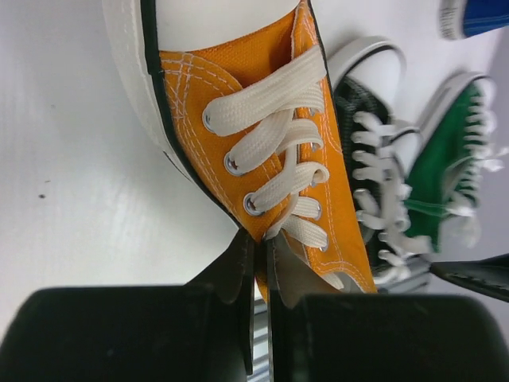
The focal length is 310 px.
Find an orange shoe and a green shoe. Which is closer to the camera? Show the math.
Orange shoe: pixel (231, 91), depth ≈ 10.4 cm
Green shoe: pixel (456, 123), depth ≈ 41.1 cm
Comparison: 10.4 < 41.1
Closer: orange shoe
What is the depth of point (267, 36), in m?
0.11
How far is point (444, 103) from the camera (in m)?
0.42
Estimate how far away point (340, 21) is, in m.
0.27
